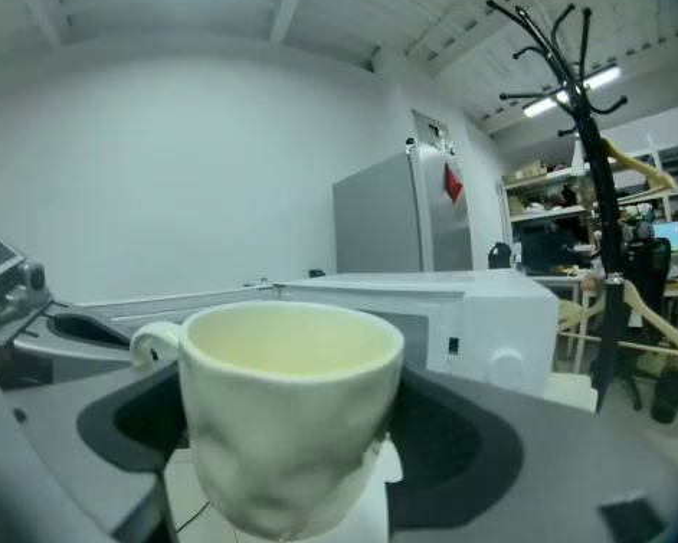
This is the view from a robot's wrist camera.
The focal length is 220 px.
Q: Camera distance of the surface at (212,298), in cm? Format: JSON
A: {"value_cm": 31.8}
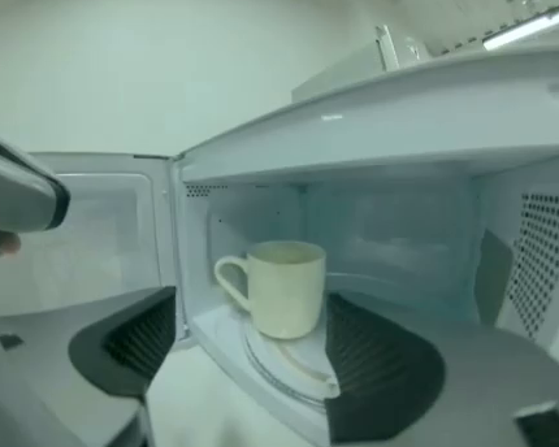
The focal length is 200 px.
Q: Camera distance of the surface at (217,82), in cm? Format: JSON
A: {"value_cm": 77.4}
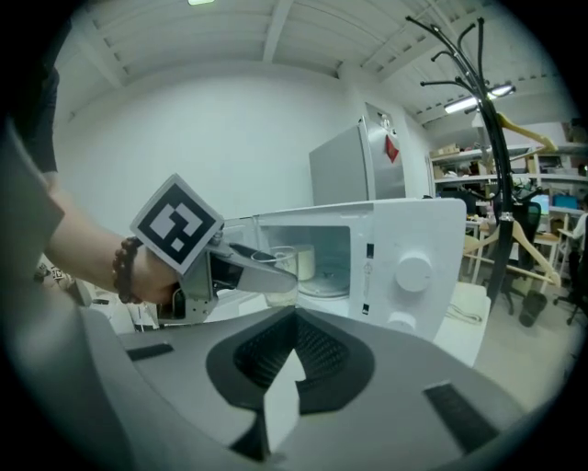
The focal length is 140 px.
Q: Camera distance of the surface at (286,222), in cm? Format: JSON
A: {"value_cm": 30.2}
